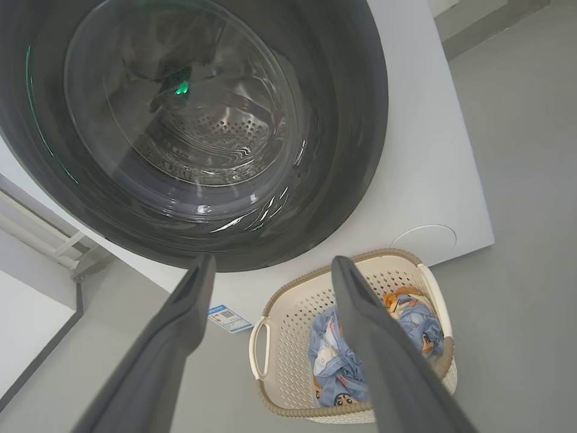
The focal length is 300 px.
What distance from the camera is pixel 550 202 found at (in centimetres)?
55.8

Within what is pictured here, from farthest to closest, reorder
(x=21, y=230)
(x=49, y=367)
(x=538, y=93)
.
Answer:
(x=21, y=230)
(x=49, y=367)
(x=538, y=93)

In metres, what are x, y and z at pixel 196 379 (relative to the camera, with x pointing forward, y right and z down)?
(0.715, -0.238, 0.425)

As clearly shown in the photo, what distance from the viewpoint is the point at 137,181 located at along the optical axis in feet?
1.53

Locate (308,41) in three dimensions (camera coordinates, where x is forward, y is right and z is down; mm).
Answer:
(302, 19, -170)

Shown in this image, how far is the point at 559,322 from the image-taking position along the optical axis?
1.388 ft

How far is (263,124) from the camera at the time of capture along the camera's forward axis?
43.6 cm

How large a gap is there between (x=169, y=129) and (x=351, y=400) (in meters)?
0.49

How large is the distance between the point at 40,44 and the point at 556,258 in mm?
769

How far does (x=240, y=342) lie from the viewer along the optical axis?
28.47 inches

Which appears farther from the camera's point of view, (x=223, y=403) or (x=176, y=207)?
(x=223, y=403)

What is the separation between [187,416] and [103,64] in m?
0.73

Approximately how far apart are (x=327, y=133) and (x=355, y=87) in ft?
0.20

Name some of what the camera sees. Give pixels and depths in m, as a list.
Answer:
- door (360, 121): 0.337 m
- basket (270, 385): 0.457 m

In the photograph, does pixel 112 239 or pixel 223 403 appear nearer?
pixel 112 239

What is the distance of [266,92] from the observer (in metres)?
0.41

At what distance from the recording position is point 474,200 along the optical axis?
47.5 cm

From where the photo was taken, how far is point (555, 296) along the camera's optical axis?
0.45 meters
